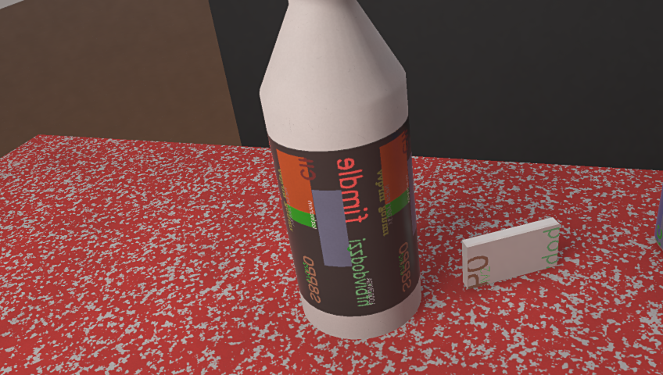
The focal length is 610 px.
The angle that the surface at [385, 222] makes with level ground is 90°.
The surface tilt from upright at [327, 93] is 28°.
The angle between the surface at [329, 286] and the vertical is 0°.
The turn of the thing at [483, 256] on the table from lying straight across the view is 13°.
